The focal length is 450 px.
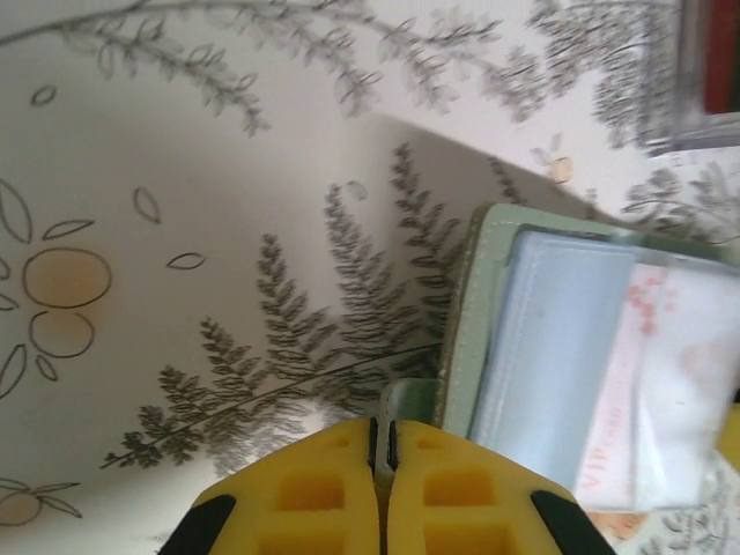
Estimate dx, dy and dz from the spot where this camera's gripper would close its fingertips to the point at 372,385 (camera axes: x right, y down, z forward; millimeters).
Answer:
(-2, -7, 21)

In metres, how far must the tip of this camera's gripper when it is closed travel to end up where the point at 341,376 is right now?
0.021

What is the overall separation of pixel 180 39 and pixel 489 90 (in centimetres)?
7.3

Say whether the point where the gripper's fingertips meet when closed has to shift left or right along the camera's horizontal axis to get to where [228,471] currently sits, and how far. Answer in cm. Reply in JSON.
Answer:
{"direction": "left", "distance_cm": 3.4}

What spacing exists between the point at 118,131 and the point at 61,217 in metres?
0.018

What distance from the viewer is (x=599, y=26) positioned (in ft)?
0.421

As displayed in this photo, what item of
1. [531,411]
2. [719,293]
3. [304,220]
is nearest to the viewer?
[304,220]

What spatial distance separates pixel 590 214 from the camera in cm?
14.3

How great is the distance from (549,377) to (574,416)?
0.020m

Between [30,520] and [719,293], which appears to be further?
[719,293]

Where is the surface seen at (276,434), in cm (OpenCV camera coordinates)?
(-2.2, 3.6, 10.4)

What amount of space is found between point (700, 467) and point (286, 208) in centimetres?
17.8

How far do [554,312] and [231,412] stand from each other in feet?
0.269

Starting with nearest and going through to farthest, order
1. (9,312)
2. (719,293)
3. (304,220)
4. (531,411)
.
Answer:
(9,312), (304,220), (531,411), (719,293)

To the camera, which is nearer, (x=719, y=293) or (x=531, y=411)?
(x=531, y=411)

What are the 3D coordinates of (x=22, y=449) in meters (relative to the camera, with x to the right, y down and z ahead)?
(-0.063, 0.030, 0.079)

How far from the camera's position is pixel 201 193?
86mm

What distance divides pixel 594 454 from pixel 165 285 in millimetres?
136

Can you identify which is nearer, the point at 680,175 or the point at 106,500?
the point at 106,500

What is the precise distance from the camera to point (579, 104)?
131 millimetres

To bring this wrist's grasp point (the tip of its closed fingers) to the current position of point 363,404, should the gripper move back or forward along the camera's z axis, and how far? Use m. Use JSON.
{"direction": "forward", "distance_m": 0.021}

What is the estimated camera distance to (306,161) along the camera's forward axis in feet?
0.310

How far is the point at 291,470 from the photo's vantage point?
0.230 ft

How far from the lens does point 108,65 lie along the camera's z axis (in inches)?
2.93

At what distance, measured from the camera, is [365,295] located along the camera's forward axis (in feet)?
0.355

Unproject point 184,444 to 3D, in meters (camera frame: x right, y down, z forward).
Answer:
(-0.040, 0.035, 0.094)

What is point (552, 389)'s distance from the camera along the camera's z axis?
12.3 centimetres
